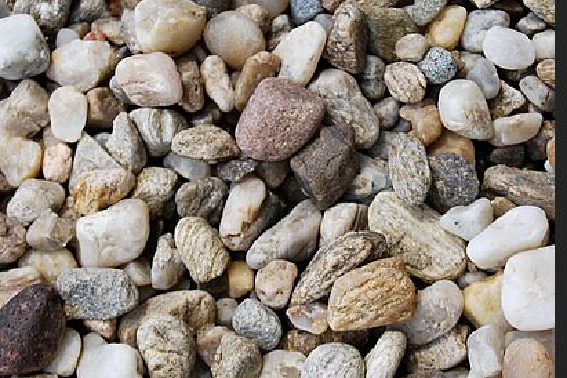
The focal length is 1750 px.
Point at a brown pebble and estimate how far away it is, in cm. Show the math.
Pixel: (277, 120)
Opposite edges: (243, 151), (309, 91)
Apparent span = sqrt((309 - 243)^2 + (151 - 91)^2) = 89 px
Actual span ≈ 3.6 cm
Distance = focal length * actual span / apparent span = 1750 * 3.6 / 89 = 70.8 cm
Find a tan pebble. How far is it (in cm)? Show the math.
Pixel: (371, 297)
Opposite edges: (329, 313), (411, 282)
Apparent span = sqrt((411 - 329)^2 + (313 - 282)^2) = 88 px
Actual span ≈ 3.4 cm
Distance = focal length * actual span / apparent span = 1750 * 3.4 / 88 = 67.6 cm
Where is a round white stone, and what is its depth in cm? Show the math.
Pixel: (509, 236)
Opposite edges: (471, 258), (545, 217)
Apparent span = sqrt((545 - 471)^2 + (258 - 217)^2) = 85 px
Actual span ≈ 3.3 cm
Distance = focal length * actual span / apparent span = 1750 * 3.3 / 85 = 67.9 cm
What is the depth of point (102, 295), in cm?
68.8
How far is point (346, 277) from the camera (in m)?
0.67
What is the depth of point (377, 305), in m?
0.67
